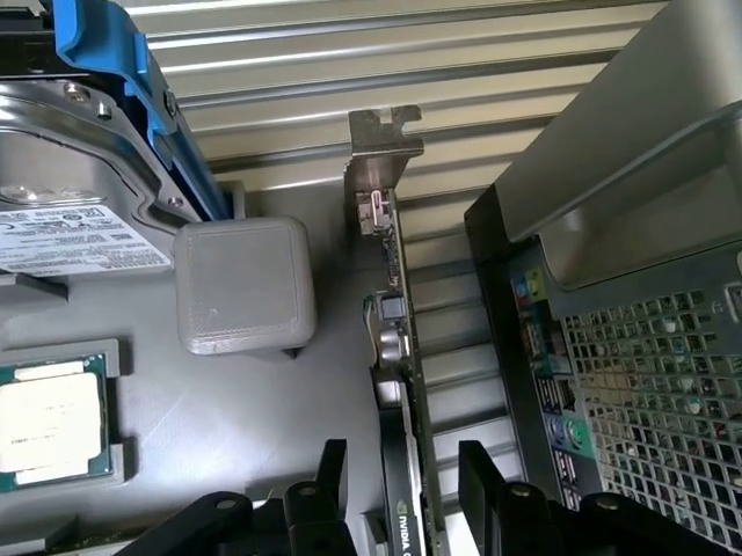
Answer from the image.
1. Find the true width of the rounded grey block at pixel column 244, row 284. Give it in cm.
about 2.8 cm
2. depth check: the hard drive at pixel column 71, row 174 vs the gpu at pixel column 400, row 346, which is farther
the gpu
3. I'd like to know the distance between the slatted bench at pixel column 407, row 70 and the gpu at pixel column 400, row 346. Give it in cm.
about 19.1 cm
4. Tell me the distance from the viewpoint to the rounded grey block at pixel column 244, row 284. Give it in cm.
about 9.6 cm
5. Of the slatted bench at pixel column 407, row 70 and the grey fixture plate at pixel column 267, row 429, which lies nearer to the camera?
the grey fixture plate
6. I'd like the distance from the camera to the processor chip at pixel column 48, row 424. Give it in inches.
about 7.8 in
